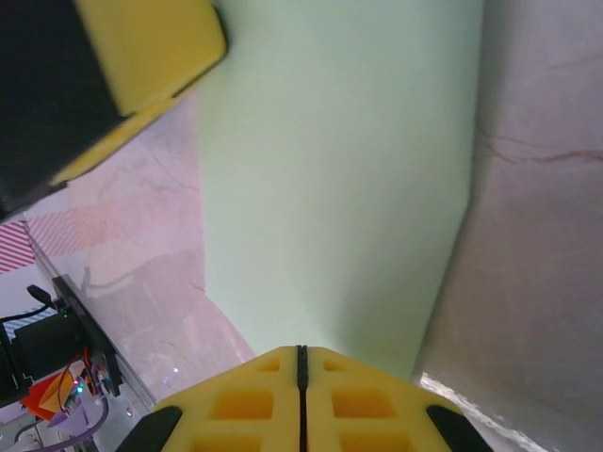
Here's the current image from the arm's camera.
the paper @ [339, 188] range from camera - 4 in
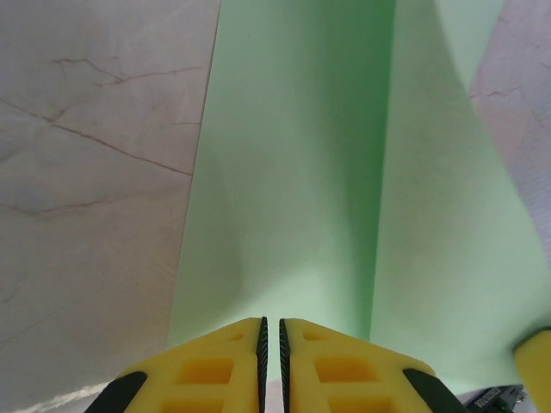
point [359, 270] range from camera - 5 in
